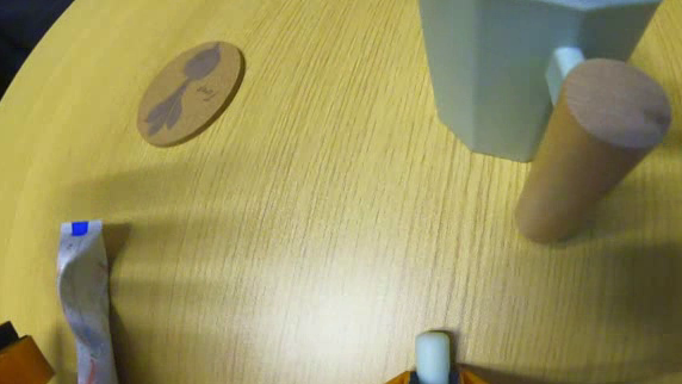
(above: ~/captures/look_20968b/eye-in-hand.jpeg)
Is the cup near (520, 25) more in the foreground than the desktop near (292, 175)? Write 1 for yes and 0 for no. 1
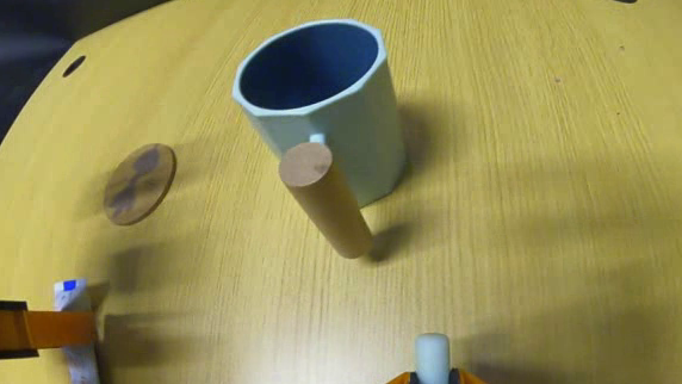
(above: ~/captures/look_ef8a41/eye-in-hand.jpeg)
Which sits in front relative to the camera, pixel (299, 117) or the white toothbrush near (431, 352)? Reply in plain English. The closer one is the white toothbrush near (431, 352).
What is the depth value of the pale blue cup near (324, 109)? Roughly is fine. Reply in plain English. Approximately 157 mm.
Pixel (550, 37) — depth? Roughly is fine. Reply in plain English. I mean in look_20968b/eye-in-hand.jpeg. About 77 mm from the camera.
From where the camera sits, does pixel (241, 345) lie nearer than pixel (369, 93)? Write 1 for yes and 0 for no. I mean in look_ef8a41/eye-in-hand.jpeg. 0
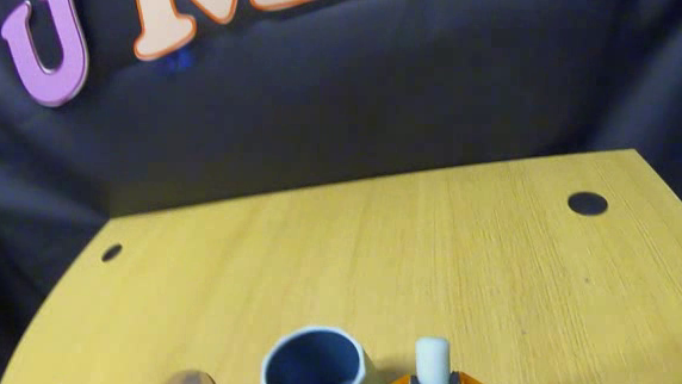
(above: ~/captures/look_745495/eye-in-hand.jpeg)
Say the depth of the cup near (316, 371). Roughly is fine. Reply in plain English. The depth is 271 mm.
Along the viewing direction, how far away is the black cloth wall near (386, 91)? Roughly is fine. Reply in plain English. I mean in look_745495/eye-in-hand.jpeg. It's 544 mm away.
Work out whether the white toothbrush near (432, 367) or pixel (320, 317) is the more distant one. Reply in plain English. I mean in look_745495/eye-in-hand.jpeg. It's pixel (320, 317).
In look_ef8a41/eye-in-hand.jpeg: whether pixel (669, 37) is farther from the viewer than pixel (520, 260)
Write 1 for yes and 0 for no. 1
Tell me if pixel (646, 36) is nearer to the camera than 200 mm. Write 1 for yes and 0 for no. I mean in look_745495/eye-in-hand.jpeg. 0
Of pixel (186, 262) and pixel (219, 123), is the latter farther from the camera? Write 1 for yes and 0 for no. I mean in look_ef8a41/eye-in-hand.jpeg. 1
